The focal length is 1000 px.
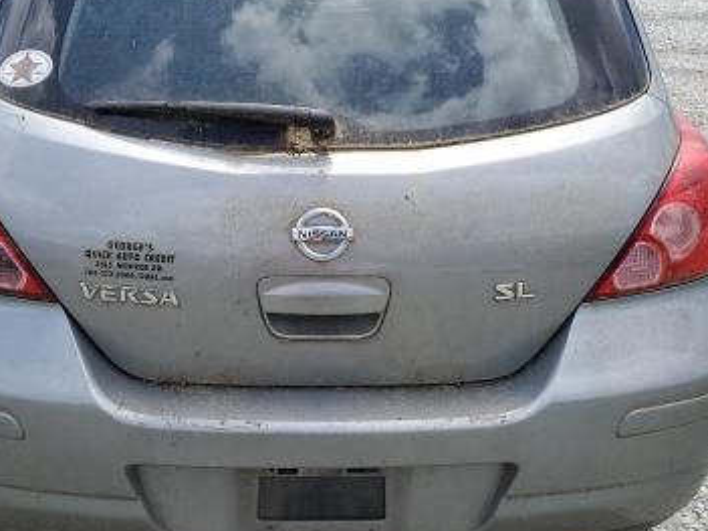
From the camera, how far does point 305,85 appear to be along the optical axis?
2127 millimetres

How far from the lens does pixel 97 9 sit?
2210 millimetres

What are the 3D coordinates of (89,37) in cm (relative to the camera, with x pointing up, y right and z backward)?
(51, -59, -219)

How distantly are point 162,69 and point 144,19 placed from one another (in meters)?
0.15

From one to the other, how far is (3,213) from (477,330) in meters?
1.01

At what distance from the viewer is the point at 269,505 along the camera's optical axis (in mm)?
2086

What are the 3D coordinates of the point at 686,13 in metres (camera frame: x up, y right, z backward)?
(2.84, 3.74, -11.32)

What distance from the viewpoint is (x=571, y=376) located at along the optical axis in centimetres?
210

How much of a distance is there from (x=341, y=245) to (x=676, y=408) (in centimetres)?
80

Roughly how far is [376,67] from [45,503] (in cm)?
116

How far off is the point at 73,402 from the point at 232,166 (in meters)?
0.57

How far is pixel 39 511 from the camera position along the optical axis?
212 centimetres

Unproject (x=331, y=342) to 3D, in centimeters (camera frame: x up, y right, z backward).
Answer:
(-15, -5, -205)

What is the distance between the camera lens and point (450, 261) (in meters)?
2.03

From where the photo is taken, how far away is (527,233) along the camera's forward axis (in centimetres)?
206

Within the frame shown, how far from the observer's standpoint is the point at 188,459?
2.01 metres

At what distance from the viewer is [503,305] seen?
6.85 ft

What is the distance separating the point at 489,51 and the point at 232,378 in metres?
0.91
